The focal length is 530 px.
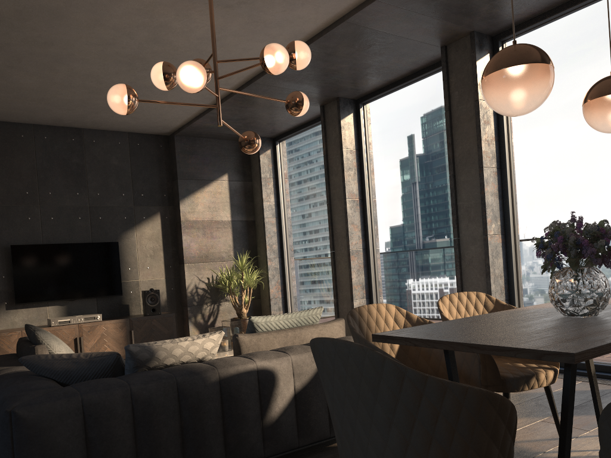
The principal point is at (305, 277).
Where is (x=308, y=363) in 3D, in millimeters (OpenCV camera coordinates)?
(18, 464, 2837)

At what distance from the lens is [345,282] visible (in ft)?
21.0

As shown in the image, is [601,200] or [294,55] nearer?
[294,55]

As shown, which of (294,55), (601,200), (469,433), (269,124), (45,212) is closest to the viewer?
(469,433)

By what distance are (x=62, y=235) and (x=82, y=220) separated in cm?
31

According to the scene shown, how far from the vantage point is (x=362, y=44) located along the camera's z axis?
15.6ft

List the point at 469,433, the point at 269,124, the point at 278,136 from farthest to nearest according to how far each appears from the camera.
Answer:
the point at 278,136, the point at 269,124, the point at 469,433

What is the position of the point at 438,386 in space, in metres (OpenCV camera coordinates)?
(0.33, 0.27, 1.31)

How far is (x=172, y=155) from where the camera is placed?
7486 mm

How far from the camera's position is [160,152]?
7.46 meters

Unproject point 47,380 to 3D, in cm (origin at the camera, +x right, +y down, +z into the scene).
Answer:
(-125, 50, 256)

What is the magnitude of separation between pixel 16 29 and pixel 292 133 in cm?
397

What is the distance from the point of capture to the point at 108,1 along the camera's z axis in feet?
12.5

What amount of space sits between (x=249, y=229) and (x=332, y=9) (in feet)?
13.9

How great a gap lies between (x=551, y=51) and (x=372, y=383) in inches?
164

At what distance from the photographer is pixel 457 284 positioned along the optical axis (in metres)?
4.98

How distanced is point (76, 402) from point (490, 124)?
4108 mm

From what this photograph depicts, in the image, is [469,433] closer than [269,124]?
Yes

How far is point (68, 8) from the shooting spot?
3859mm

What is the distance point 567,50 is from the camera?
4279 millimetres

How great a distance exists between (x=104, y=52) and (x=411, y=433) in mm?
4558

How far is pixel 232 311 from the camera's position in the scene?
783 cm

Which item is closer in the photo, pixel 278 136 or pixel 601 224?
pixel 601 224
